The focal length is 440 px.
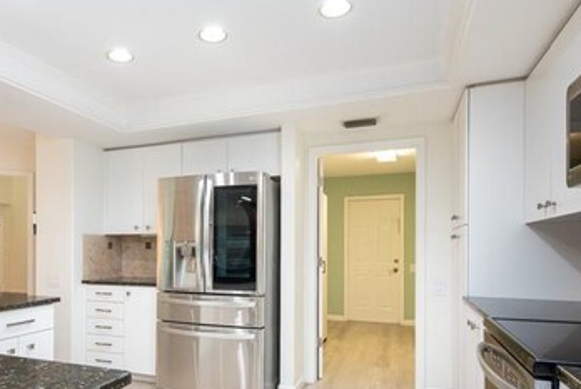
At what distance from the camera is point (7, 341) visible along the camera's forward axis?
2.13 metres

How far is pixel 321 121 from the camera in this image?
139 inches

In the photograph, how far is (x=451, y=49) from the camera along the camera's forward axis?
268 cm

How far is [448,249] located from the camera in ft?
12.0

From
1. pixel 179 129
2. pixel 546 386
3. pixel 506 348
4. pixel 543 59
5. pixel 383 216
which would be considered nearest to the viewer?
pixel 546 386

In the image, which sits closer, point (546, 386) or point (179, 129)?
point (546, 386)

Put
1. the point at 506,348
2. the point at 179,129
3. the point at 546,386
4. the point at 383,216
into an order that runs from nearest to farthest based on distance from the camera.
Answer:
the point at 546,386 < the point at 506,348 < the point at 179,129 < the point at 383,216

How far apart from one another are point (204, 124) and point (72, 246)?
1.60m

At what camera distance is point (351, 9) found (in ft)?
7.82

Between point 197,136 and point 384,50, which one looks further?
point 197,136

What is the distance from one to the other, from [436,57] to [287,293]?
1858 millimetres

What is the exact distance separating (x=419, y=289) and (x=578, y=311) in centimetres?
151

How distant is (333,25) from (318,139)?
1515 mm

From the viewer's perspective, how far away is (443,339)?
3.53 m

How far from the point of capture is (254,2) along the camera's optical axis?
2.26 metres

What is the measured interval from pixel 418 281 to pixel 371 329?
9.71 ft

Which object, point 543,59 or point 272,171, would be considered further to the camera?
point 272,171

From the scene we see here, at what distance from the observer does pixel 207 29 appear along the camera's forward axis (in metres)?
2.48

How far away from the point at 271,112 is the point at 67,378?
8.58ft

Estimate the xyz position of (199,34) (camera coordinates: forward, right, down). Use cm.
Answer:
(253, -53, -88)

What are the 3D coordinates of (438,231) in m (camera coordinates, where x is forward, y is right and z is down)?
(3.68, 1.11, 0.31)

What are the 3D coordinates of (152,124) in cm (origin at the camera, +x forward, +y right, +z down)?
(356, -114, -56)

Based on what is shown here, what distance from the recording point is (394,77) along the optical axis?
10.0 feet
